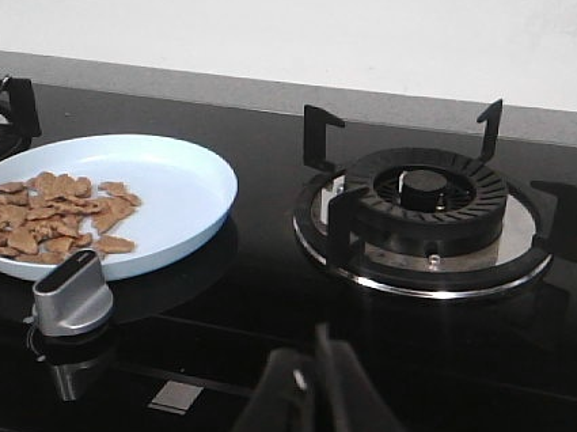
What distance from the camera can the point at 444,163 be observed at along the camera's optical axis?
481 millimetres

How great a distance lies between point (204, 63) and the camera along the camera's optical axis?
767 millimetres

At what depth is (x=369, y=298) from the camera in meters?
0.40

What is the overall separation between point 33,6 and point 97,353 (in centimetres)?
57.5

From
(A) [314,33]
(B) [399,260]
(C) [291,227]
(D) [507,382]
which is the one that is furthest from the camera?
(A) [314,33]

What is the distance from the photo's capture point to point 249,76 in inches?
29.85

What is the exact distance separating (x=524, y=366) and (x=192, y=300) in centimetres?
18.6

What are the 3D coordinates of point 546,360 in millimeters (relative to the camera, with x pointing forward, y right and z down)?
(349, 135, 75)

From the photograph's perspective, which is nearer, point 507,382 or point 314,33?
point 507,382

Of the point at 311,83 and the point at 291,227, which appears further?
the point at 311,83

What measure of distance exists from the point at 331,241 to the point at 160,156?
0.643 feet

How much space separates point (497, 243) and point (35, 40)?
0.62m

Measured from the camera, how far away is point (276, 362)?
10.4 centimetres

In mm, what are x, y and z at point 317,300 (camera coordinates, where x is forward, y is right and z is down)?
(392, 17, 50)

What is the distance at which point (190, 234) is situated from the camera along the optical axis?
1.462ft

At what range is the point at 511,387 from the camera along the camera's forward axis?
332 mm

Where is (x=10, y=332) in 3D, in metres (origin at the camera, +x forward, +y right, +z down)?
(0.370, -0.152, 0.063)

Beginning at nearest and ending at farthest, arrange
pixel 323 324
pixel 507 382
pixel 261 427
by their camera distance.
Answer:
pixel 261 427 < pixel 507 382 < pixel 323 324

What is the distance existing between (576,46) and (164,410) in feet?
1.75

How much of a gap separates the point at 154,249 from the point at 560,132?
40.8 centimetres

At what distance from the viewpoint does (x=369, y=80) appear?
721 mm

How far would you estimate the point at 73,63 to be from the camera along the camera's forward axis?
797 mm

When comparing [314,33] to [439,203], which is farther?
[314,33]
